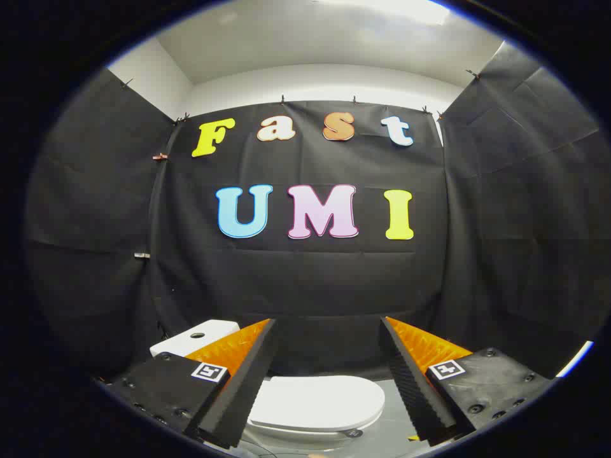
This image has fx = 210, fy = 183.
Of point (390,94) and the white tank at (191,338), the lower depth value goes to the white tank at (191,338).
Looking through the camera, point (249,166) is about 1.23 meters away.
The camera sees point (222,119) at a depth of 1.38 meters.
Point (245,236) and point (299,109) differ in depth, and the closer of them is point (245,236).
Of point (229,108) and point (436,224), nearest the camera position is point (436,224).
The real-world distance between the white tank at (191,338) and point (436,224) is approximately 1.33 meters.
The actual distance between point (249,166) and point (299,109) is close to 0.70 meters.
